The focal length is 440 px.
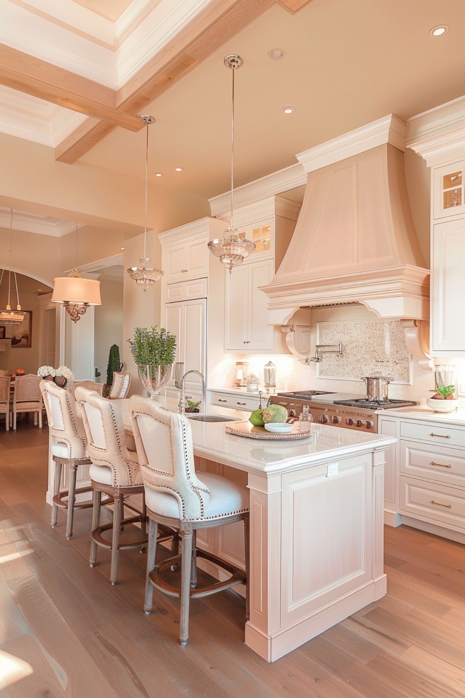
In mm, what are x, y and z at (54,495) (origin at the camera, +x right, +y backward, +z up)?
(-1376, -3430, -1131)

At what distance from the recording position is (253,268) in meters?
5.13

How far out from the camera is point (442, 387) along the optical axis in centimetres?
353

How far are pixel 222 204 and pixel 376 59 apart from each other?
3.02m

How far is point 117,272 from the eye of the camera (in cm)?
1004

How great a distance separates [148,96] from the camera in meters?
3.48

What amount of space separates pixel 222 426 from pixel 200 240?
3.14 metres

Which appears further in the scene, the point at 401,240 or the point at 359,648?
the point at 401,240

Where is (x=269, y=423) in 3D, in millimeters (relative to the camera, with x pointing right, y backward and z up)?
(204, -2434, -409)

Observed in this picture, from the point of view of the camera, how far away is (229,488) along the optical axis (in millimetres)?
2205

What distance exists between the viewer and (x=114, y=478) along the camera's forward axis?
264 centimetres

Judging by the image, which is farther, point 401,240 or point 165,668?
point 401,240

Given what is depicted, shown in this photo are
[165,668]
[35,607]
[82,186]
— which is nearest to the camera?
[165,668]

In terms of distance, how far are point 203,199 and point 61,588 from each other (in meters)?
5.06

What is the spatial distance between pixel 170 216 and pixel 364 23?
3.54 meters

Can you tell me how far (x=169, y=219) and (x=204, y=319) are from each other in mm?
1568

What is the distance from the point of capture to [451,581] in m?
2.64

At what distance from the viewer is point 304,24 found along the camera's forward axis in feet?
9.15

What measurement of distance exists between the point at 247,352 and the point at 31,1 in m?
3.57

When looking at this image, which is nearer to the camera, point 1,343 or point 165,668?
point 165,668

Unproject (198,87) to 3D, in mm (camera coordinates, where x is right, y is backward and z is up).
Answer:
(-270, -3467, 2049)

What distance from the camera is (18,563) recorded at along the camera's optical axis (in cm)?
281

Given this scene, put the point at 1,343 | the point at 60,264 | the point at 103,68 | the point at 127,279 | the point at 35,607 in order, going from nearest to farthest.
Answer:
the point at 35,607 < the point at 103,68 < the point at 127,279 < the point at 60,264 < the point at 1,343
